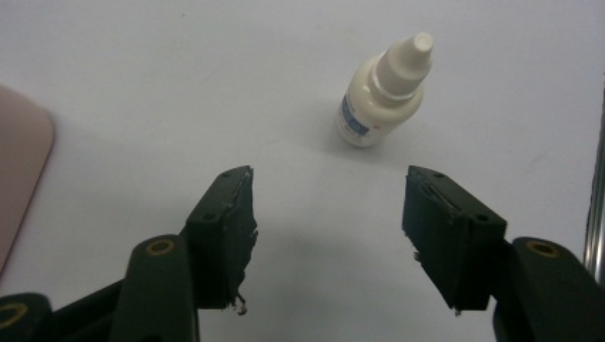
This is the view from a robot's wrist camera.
Query: Need depth of pixel column 444, row 250 from the camera. (Unit: inches) Round it. Leave out the unit.
Result: 3
Query: Looking at this photo, what's the depth of the small white dropper bottle at column 384, row 97? (Unit: inches) Round it. Leave out the unit.
Result: 5
Query: Tell me how far into the scene pixel column 163, row 144 sits, measured from the camera. (Unit: inches) Round it. Leave out the unit.
Result: 7
Query: Work out how far pixel column 220, row 146 is from the camera's viewpoint. (Unit: inches) Round it. Leave out the unit.
Result: 7
Query: how far away is pixel column 226, row 146 from the camera in this shot
(Unit: inches) Round it. Leave out the unit.
Result: 7
Query: Estimate the true distance between pixel column 163, row 144 and the small white dropper bottle at column 384, row 97. (Unit: inches) Round it. Leave out the unit.
Result: 5
Query: What's the depth of pixel column 44, row 116 in this frame? (Unit: inches) Round it. Leave out the unit.
Result: 7
Query: Report the point-to-point distance between pixel column 444, row 250 and pixel column 220, row 146. (Unit: inches) Round it. Leave out the unit.
Result: 5
